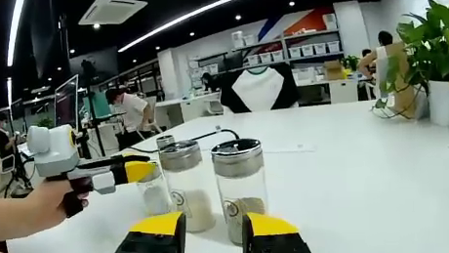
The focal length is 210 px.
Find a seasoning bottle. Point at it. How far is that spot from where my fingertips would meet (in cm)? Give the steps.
Where the fingertips would meet: at (230, 206), depth ≈ 12.8 cm
Seasoning bottle: at (238, 158), depth ≈ 19.2 cm
Forward = object depth - fingertip depth = 19.2 - 12.8 = 6.4 cm
Right of the fingertips ≈ 1.3 cm
Down from the fingertips ≈ -2.1 cm
Total distance = √(forward² + right² + down²) = √(6.4² + 1.3² + (-2.1)²) = 6.9 cm
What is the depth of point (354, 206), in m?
0.218
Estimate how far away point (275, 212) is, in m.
0.266
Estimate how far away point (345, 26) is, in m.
3.729
